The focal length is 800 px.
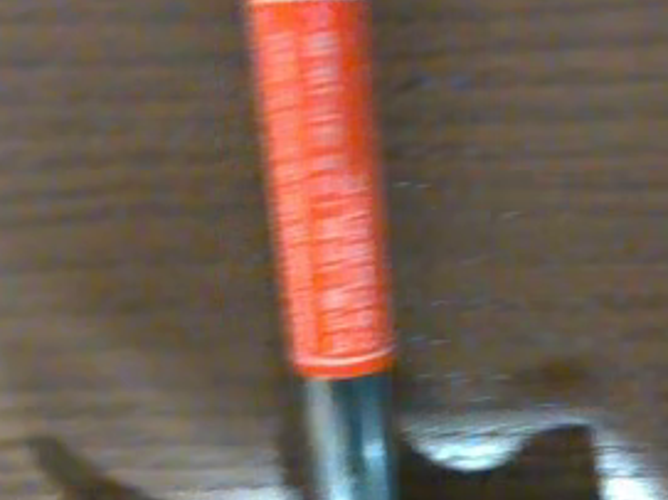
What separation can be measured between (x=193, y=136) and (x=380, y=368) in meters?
0.032

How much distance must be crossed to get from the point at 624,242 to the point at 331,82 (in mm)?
40

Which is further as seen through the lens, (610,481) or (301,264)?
(610,481)

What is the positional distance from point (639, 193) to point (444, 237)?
0.073 feet

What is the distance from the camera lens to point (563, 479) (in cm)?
9.6

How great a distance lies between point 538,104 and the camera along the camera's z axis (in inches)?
3.38

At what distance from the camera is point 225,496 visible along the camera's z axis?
0.317 feet

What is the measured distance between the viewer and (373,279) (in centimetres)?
7.6

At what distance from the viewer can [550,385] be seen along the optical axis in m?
0.093

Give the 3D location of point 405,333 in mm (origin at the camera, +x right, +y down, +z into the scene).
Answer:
(8, 10, 91)

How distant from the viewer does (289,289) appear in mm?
77

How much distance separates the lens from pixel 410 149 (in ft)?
0.284

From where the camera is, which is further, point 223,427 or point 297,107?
point 223,427

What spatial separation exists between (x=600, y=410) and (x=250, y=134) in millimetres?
52

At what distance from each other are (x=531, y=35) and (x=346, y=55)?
0.078ft

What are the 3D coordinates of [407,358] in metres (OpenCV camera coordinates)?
(0.009, 0.013, 0.091)

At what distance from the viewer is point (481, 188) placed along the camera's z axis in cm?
8.8

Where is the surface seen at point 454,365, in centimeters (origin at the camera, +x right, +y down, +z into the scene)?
(1.4, 1.4, 9.2)

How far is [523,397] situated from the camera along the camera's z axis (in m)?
0.093

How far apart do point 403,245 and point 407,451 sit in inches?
1.00
